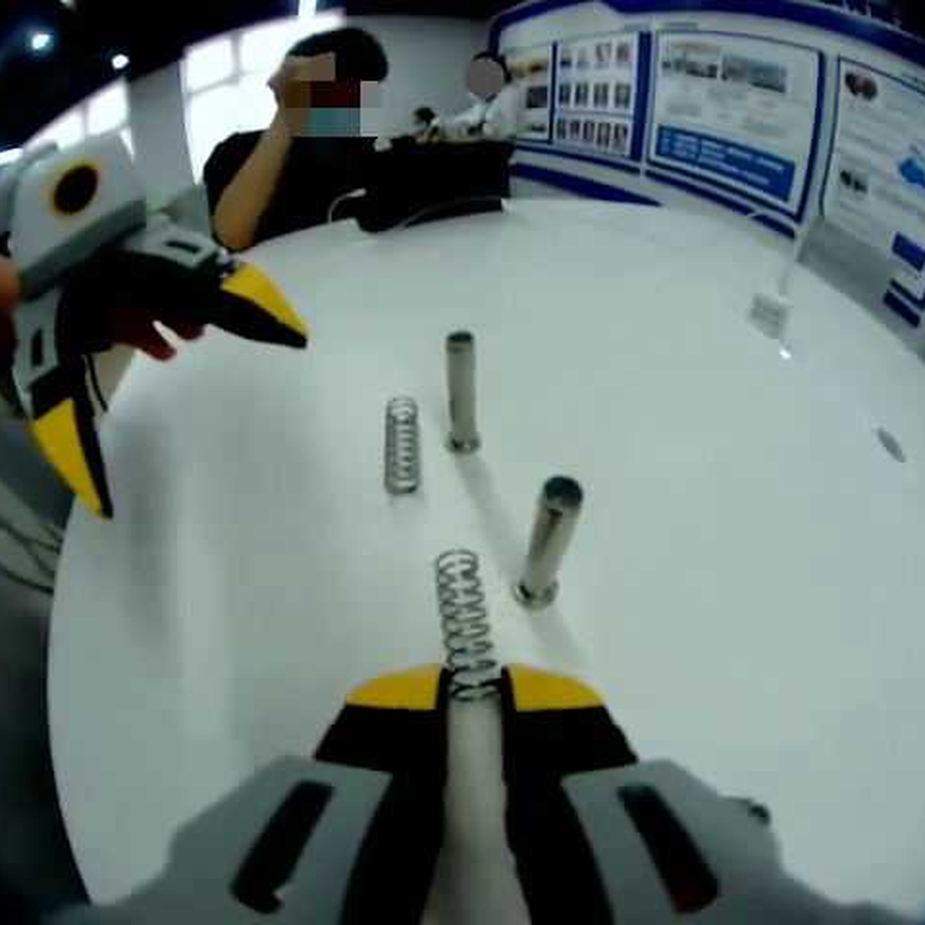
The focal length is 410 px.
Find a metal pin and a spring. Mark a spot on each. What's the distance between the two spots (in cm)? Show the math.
Metal pin: pixel (459, 345), depth ~ 14.9 cm
Spring: pixel (473, 663), depth ~ 12.6 cm
Gap across the image ~ 11.3 cm
Depth gap = 14.9 - 12.6 = 2.3 cm
Straight-line distance = sqrt(gap across the image**2 + depth gap**2) = sqrt(11.3**2 + 2.3**2) = 11.5 cm
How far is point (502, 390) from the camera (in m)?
0.223
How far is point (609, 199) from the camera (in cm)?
246.7
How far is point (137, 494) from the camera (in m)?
0.170
